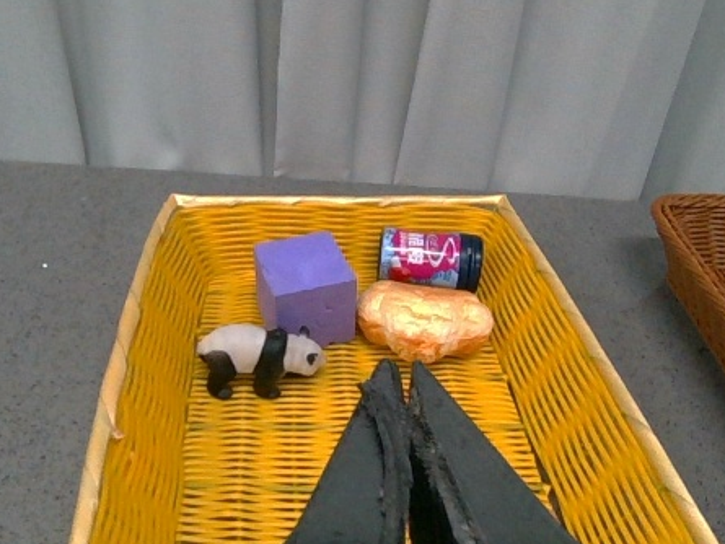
Prompt: which is deeper the spot at pixel <285, 318> or the spot at pixel <698, 323>
Response: The spot at pixel <698, 323>

Prompt: Work out how far the spot at pixel <103, 59> is from the camera's viewpoint. Roughly is fine.
Response: 613 mm

Prompt: What's the depth to the spot at pixel <522, 432>? Roughly is fine.
Response: 425 mm

Prompt: Calculate the distance from the spot at pixel <285, 318> to the spot at pixel <510, 219>. Roughly is fine.
Response: 209 mm

Prompt: Tell me the distance from the viewpoint to the spot at pixel <517, 18>. Roughly is fine.
Response: 578 mm

Prompt: What's the depth to the spot at pixel <119, 36>? Roughly is fine.
Response: 598 mm

Prompt: Between the spot at pixel <522, 432> and the spot at pixel <517, 18>, how far is it? Roughly is fine.
Response: 363 mm

Prompt: From the camera, how far is the spot at pixel <510, 219>? Roughly is fine.
Response: 528 mm

